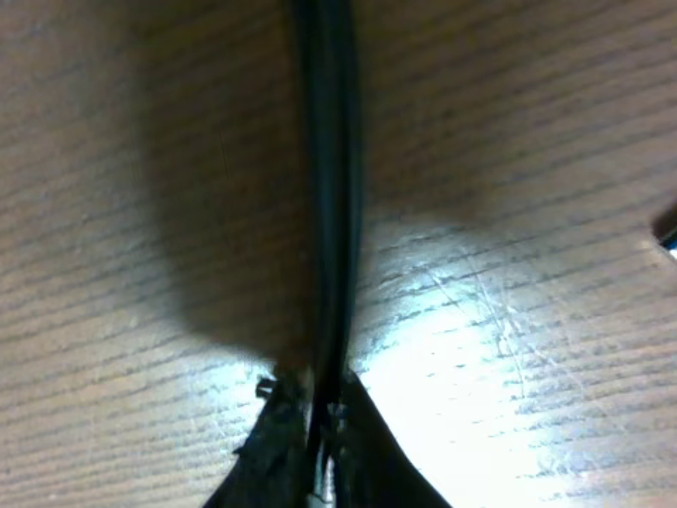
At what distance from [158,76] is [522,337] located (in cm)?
8.7

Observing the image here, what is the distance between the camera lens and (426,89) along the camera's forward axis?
7.9 centimetres

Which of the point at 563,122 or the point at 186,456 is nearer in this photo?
the point at 563,122

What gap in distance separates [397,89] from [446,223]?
2.6cm

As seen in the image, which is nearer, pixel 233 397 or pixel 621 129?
pixel 621 129

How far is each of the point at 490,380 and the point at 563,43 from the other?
0.067 m

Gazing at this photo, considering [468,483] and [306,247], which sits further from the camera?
[468,483]

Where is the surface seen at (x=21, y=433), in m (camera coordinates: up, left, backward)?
(-0.045, 0.080, -0.109)

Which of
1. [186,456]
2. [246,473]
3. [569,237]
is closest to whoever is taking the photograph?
[246,473]

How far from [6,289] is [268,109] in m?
0.069

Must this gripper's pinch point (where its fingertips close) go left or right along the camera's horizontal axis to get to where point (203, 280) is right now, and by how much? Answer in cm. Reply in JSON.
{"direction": "left", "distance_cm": 2.1}

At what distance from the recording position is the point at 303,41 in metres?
0.075

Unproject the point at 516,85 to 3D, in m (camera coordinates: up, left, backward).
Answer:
(0.029, -0.030, -0.079)

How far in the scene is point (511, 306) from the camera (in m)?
0.095

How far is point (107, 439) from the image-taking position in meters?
0.109

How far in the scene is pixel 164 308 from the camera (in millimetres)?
95

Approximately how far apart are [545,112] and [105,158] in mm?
80

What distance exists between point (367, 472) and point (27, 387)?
0.089 meters

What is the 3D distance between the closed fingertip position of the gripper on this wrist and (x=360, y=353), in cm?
1.8

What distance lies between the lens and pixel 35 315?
96 millimetres

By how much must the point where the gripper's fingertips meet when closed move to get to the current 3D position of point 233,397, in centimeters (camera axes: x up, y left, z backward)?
(0.1, 1.7, -0.9)

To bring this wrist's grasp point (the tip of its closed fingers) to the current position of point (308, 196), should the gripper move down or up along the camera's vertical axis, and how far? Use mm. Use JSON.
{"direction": "up", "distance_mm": 45}

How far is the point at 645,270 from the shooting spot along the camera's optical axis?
0.304 feet

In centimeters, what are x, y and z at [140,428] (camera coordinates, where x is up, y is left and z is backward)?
(-4.2, 4.8, -10.8)

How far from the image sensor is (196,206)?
0.284 ft

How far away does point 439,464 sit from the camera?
0.112 metres

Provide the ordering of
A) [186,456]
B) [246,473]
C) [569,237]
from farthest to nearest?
[186,456], [569,237], [246,473]
